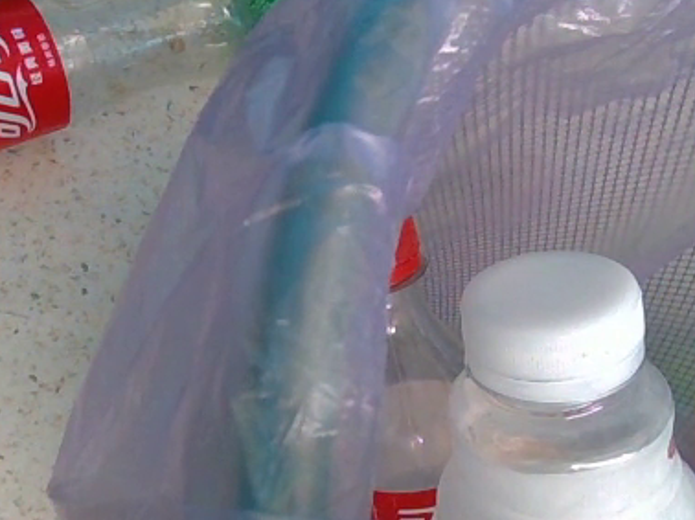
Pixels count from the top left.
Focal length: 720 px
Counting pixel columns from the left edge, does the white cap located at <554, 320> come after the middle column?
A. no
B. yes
B
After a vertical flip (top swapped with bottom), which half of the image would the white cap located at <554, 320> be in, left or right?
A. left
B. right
B
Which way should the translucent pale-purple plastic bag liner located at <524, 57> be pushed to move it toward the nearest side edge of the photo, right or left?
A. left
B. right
B
